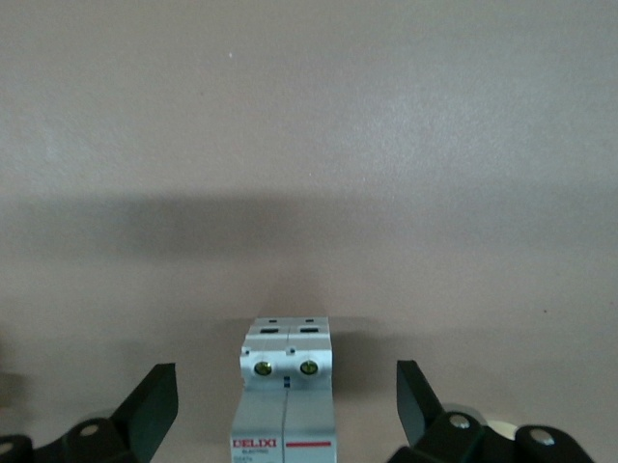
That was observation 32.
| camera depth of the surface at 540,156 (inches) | 6.9 |
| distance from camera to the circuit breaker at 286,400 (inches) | 5.5 |
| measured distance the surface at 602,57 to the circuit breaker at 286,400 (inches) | 8.0 |
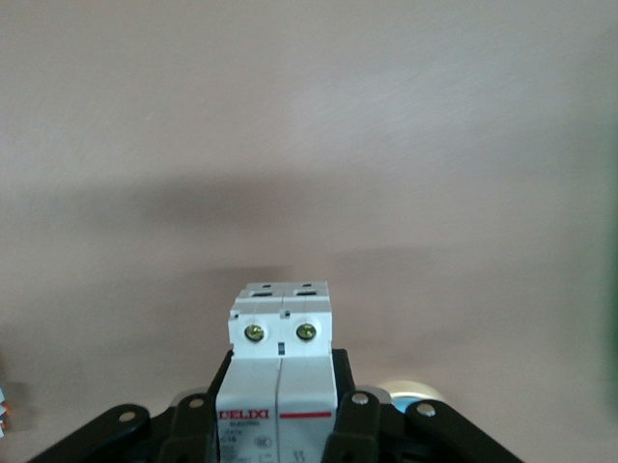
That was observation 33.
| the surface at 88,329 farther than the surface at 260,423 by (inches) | 5.0 |
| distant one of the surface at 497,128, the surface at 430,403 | surface at 497,128 |
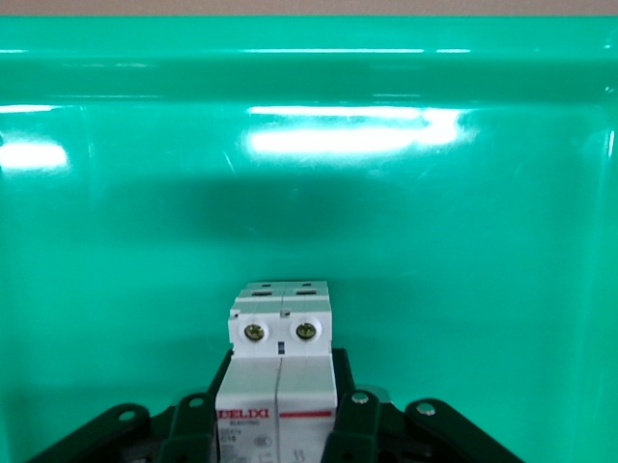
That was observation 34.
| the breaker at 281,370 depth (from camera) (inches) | 4.8 |
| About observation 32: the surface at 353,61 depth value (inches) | 6.7 |
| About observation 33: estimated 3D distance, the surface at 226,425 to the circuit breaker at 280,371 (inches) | 0.9 |
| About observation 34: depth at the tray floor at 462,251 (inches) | 6.7 |
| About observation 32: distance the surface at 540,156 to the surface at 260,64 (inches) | 5.4 |
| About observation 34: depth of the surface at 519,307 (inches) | 6.8 |
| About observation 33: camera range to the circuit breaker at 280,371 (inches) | 4.8 |
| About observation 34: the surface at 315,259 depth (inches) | 6.7 |
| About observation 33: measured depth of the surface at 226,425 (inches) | 4.4 |
